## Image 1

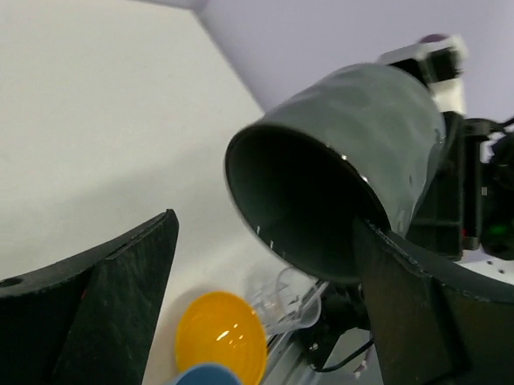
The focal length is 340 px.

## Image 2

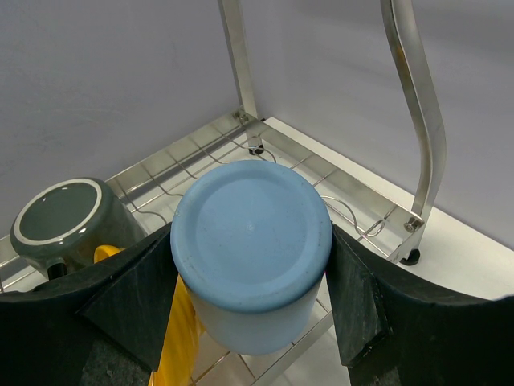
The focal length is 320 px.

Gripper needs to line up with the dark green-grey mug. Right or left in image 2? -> left
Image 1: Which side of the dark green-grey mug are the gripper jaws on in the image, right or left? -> left
